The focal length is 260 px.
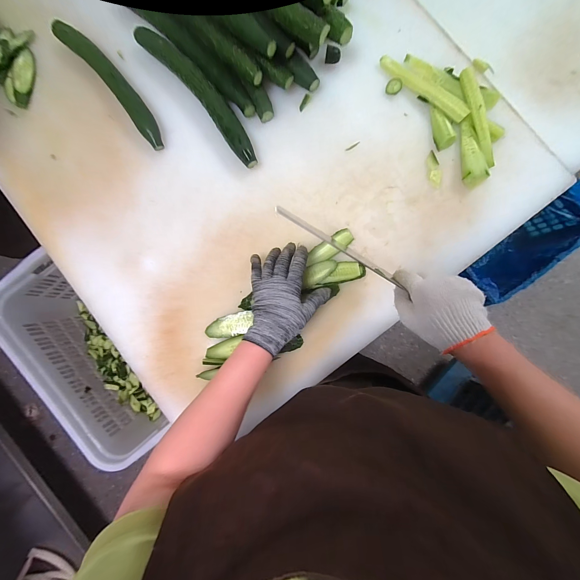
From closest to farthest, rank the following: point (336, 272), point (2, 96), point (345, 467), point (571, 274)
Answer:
1. point (345, 467)
2. point (336, 272)
3. point (2, 96)
4. point (571, 274)

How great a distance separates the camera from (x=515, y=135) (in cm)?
47.1

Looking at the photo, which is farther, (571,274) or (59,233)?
(571,274)

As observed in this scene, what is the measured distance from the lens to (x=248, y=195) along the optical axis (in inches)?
18.71

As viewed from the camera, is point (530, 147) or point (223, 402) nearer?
point (223, 402)

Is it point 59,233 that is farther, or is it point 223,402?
point 59,233

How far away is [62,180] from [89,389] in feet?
2.229

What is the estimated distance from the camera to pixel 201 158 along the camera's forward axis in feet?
1.583

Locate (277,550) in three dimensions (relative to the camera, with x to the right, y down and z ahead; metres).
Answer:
(-0.007, 0.142, 0.143)

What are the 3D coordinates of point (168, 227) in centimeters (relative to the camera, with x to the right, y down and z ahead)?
(-21.7, -11.2, 47.2)

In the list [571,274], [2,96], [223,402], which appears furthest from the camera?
[571,274]

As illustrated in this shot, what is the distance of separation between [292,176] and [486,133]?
33.2 cm

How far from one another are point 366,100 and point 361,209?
20.3cm

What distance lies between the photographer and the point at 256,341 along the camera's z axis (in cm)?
34.8

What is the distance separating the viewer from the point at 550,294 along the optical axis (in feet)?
4.464

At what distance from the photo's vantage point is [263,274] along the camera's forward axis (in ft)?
1.287

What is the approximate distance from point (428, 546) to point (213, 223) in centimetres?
46.9

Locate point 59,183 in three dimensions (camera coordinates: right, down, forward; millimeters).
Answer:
(-421, -195, 481)

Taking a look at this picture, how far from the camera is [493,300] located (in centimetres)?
106.0

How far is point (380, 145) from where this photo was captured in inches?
18.69

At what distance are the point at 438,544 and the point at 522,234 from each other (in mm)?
1687

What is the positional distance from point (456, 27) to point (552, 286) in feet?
4.721

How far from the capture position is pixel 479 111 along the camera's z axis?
0.440 metres
